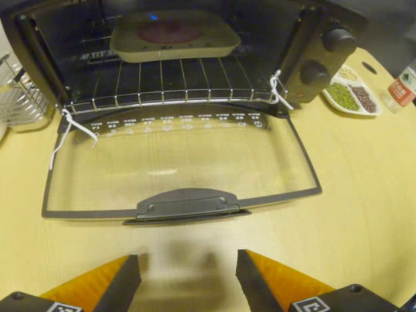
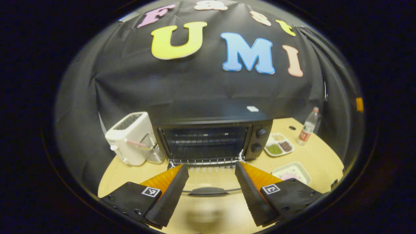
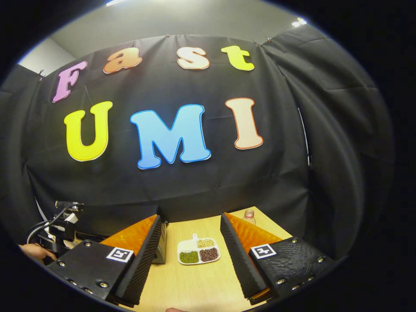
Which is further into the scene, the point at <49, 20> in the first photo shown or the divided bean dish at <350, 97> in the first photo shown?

The divided bean dish at <350, 97> in the first photo shown is the more distant one.

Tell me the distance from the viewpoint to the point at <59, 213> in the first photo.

14.1 centimetres, roughly.

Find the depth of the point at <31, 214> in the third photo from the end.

17.1 centimetres from the camera.

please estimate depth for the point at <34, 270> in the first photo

The depth is 13.9 centimetres.

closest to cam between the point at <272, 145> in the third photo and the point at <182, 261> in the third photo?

the point at <182, 261> in the third photo

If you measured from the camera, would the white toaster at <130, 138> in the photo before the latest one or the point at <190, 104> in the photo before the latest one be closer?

The white toaster at <130, 138> in the photo before the latest one is the nearer one.

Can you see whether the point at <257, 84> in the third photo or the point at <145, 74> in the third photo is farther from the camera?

Probably the point at <257, 84> in the third photo.

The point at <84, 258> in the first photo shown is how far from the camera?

16.0 centimetres from the camera.

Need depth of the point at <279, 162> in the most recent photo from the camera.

I'd say 71.6 centimetres.

